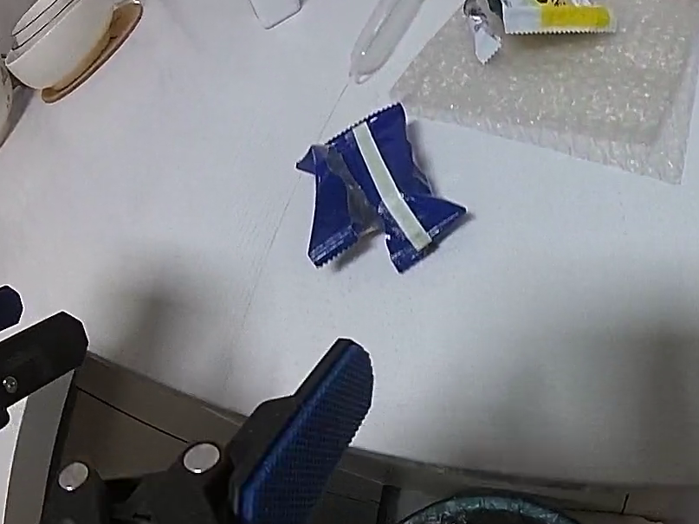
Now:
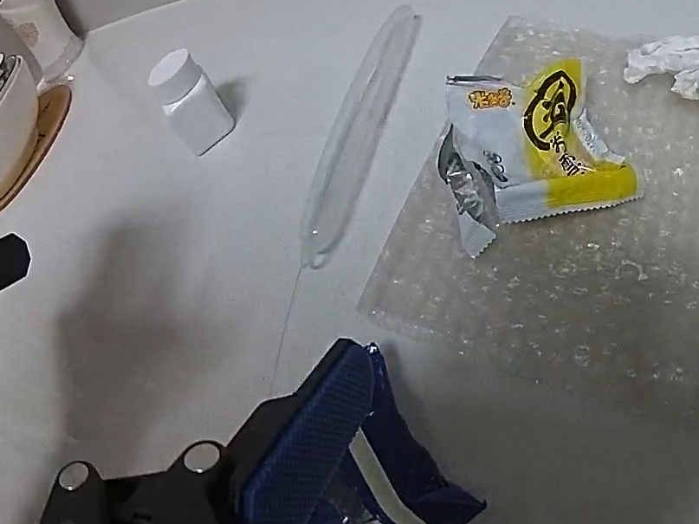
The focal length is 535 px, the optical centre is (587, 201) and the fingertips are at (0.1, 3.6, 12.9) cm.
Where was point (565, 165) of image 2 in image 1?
[557, 5]
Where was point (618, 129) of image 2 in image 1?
out of view
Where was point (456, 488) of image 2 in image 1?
[446, 200]
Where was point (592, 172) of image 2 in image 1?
[576, 8]
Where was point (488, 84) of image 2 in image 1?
out of view
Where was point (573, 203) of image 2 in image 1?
[560, 25]
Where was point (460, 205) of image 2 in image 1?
[476, 30]
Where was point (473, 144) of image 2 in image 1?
out of view
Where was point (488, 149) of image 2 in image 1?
out of view
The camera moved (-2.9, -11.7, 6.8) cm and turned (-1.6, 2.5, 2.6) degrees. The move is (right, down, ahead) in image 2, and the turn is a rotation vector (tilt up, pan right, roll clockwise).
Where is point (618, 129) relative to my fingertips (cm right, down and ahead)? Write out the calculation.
In image 1: out of view, so can't triangulate
Estimated depth ≈ 29.6 cm
Right of the camera = (x - centre x) * depth / focal length = (618 - 587) * 29.6 / 535 = 1.7 cm
Down from the camera = (y - centre y) * depth / focal length = (129 - 201) * 29.6 / 535 = -4.0 cm
From the fingertips = (right, down, depth) - fingertips = (1.7, -4.0, 29.6) - (0.1, 3.6, 12.9) = (1.6, -7.6, 16.7) cm
If I closed now, would that point be between the fingertips? no
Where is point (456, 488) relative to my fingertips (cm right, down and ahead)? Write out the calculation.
In image 1: (446, 200)
Lens distortion: too large to triangulate
Estimated depth ≈ 18.4 cm
Right of the camera ≈ -5.2 cm
Down from the camera ≈ 11.3 cm
From the fingertips = (right, down, depth) - fingertips = (-5.2, 11.3, 18.4) - (0.1, 3.6, 12.9) = (-5.3, 7.7, 5.5) cm
If I closed now, would that point be between the fingertips? no
